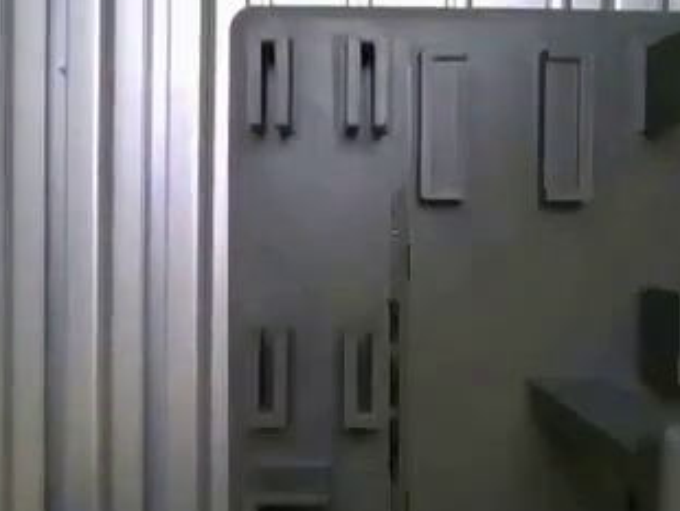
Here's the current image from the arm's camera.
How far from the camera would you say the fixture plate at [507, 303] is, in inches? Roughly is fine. 13 inches
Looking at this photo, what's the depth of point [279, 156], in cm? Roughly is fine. 34 centimetres
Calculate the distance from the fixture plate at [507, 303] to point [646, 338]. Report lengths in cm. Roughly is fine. 5 centimetres
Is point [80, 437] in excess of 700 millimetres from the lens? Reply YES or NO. NO
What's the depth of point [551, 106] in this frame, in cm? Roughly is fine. 33 centimetres
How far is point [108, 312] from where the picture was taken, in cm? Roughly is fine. 34 centimetres
